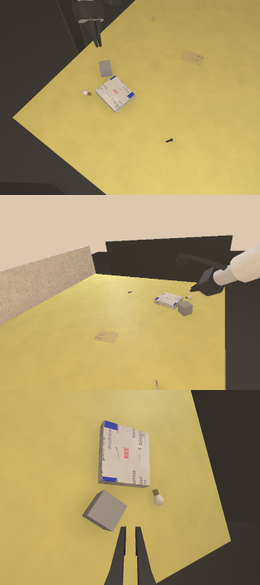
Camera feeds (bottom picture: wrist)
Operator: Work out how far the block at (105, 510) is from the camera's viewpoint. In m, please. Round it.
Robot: 0.21 metres.
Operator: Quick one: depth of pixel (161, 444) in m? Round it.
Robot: 0.34 metres.
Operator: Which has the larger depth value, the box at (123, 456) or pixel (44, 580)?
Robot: The box at (123, 456).
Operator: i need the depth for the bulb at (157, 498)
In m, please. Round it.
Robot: 0.29 metres.
